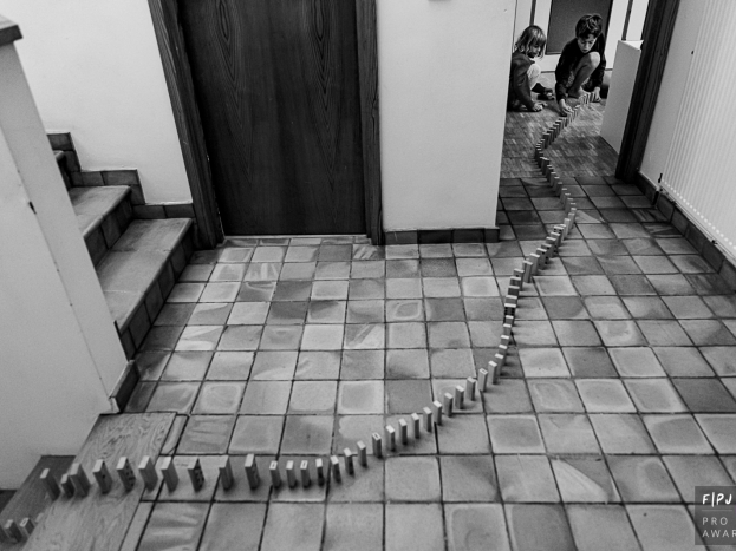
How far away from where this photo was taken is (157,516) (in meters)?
1.84

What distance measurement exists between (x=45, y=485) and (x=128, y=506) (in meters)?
0.28

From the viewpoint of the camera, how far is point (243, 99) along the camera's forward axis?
3110mm

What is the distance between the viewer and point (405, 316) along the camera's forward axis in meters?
2.76

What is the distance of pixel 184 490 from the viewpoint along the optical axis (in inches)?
75.7

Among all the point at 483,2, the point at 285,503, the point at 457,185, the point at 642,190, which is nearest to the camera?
the point at 285,503

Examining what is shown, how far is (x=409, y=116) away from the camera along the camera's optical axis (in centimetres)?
302

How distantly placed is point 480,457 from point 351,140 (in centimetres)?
191

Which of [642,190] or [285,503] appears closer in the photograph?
[285,503]

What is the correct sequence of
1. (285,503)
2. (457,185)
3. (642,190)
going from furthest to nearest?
(642,190), (457,185), (285,503)

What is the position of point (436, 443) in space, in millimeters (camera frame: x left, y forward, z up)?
(-249, 2068, -611)

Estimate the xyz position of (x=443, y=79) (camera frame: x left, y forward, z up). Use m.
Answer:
(-0.39, 2.92, 1.01)

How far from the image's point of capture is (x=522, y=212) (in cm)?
368

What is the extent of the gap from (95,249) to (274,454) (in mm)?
1544

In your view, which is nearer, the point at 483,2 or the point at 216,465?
the point at 216,465

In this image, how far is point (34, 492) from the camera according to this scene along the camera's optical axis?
208cm

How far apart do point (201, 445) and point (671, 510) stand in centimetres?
162

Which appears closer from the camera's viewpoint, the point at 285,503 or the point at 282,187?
the point at 285,503

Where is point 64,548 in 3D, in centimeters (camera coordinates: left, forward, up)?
(95, 176, -85)

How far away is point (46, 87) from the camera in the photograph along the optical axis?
2.98 meters

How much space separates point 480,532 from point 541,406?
0.62 metres

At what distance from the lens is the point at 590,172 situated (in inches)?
165

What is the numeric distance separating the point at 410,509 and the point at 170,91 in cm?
238
